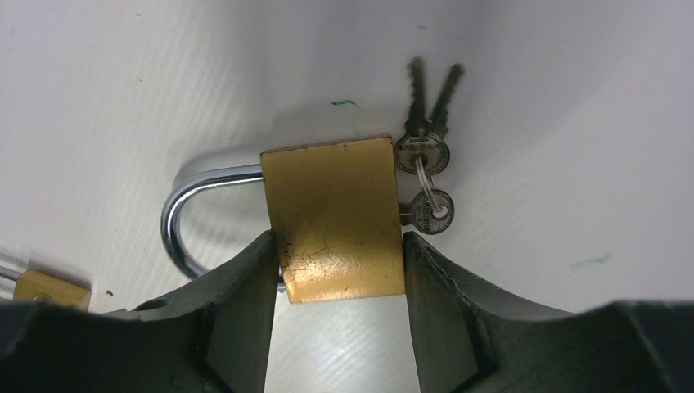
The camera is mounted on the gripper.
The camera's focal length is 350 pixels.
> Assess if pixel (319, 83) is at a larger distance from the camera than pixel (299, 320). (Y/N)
N.
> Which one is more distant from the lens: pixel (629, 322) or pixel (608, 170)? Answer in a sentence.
Of pixel (629, 322) and pixel (608, 170), the more remote from the camera is pixel (608, 170).
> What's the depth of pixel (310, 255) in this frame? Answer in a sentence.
The distance from the camera to pixel (310, 255) is 0.14 m.
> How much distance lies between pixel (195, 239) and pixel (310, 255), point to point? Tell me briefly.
Straight-line distance, pixel (195, 239) to pixel (310, 255): 0.07 m.
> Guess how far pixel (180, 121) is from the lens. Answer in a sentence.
The camera sees pixel (180, 121) at a depth of 0.14 m.
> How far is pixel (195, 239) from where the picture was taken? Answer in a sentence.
Looking through the camera, pixel (195, 239) is about 0.17 m away.
